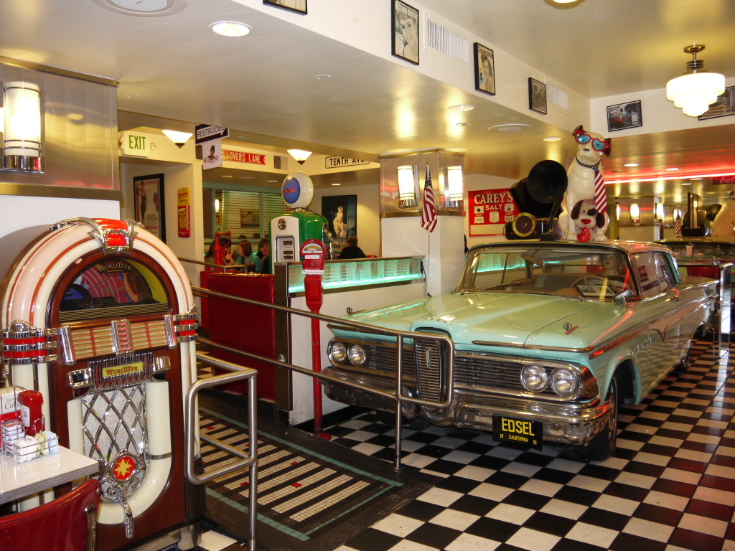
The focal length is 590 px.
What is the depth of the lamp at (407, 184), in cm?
564.7
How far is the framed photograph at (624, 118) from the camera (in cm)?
516.3
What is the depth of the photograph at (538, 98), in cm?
434.0
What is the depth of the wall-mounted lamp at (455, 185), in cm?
561.9
